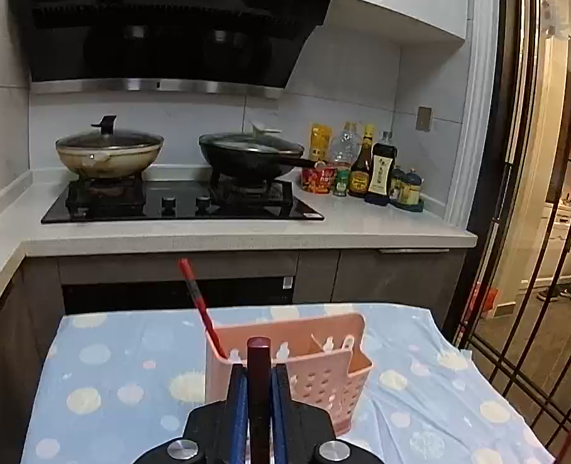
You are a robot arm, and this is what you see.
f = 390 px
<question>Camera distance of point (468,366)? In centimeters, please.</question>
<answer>The range from the camera to point (468,366) is 61.3 cm.</answer>
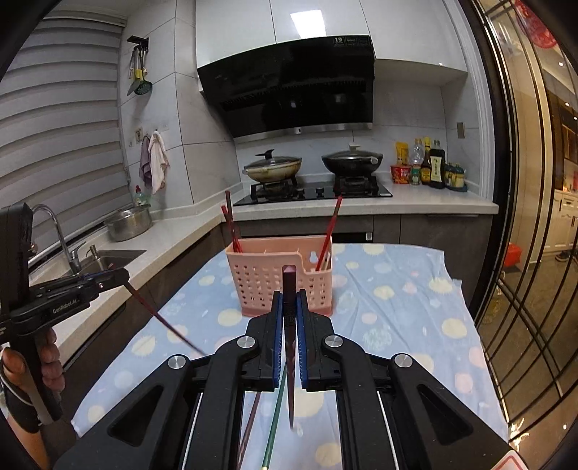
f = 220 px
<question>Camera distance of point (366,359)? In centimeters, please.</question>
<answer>The range from the camera to point (366,359) is 6.6 cm.</answer>
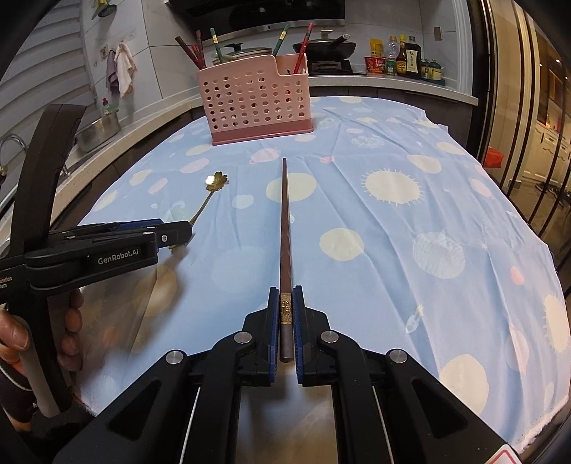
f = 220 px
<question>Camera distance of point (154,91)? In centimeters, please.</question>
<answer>The range from the camera to point (154,91) is 72.3 cm.</answer>
